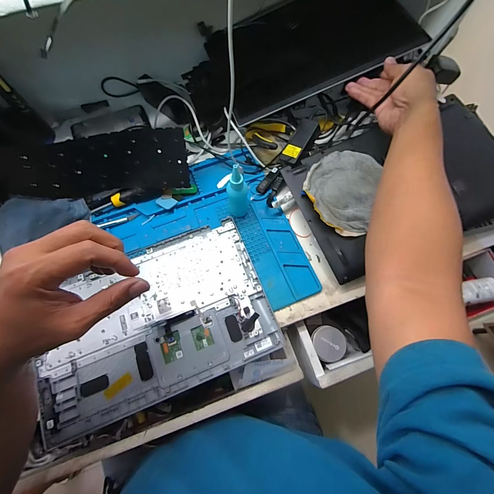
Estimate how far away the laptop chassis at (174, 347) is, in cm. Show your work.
Edge pixels: (38, 381), (261, 282)
Physical size ≈ 39.4 cm
Size in the image = √((261 − 38)² + (381 − 282)²) = 244 px
Focal length ≈ 260 px
Depth = focal length × physical size / size in the image = 260 × 39.4 / 244 = 42.0 cm
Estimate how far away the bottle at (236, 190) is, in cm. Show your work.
Edge pixels: (237, 164), (237, 217)
Physical size ≈ 8.9 cm
Size in the image = 217 − 164 = 53 px
Depth = focal length × physical size / size in the image = 260 × 8.9 / 53 = 43.7 cm
